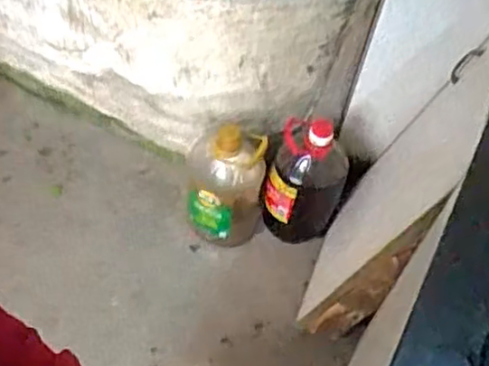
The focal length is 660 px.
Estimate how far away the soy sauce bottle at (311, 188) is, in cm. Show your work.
Edges: (327, 118), (283, 242)
Real size ≈ 30.1 cm
Apparent size = sqrt((327 - 283)^2 + (242 - 118)^2) = 132 px
Distance = focal length * real size / apparent size = 660 * 30.1 / 132 = 150.5 cm
